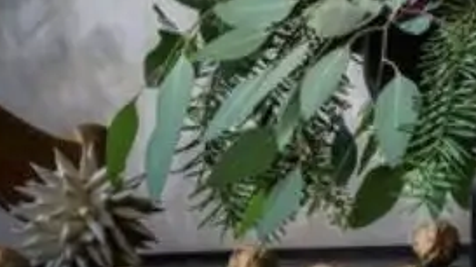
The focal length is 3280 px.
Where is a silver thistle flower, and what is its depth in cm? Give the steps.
Pixel: (82, 220)
Opposite edges: (18, 206), (150, 232)
Size in pixels = √((150 - 18)² + (232 - 206)²) = 135 px
Real size ≈ 8.2 cm
Depth = focal length · real size / size in pixels = 3280 · 8.2 / 135 = 199.2 cm
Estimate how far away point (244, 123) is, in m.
1.883
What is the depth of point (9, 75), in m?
2.505
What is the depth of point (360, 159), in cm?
186.4
